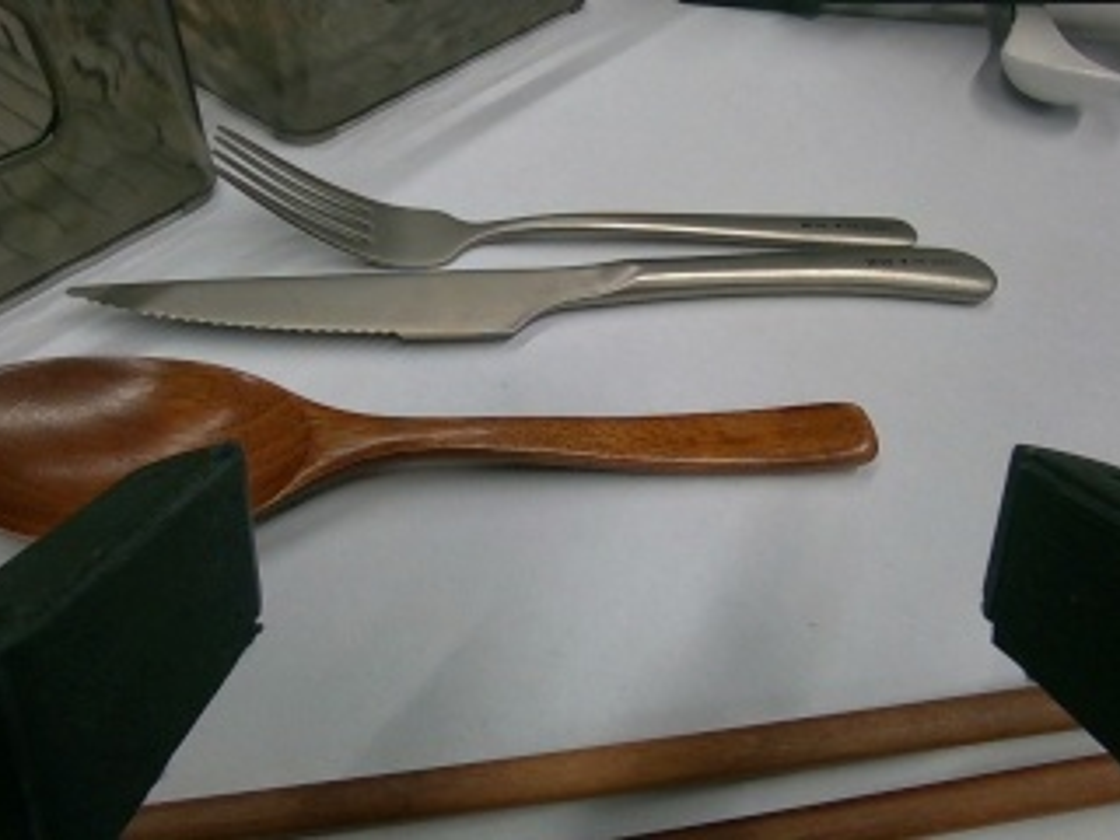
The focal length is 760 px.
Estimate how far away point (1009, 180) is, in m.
0.252
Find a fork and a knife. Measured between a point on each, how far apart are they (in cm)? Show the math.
Fork: pixel (400, 236), depth: about 19.3 cm
Knife: pixel (411, 306), depth: about 17.6 cm
Difference across the image: about 2.1 cm
Depth difference = 19.3 - 17.6 = 1.7 cm
Total distance = sqrt(difference across the image^2 + depth difference^2) = sqrt(2.1^2 + 1.7^2) = 2.7 cm
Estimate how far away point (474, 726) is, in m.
0.123
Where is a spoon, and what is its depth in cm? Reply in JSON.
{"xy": [26, 435], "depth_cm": 12.8}
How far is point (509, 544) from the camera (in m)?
0.145
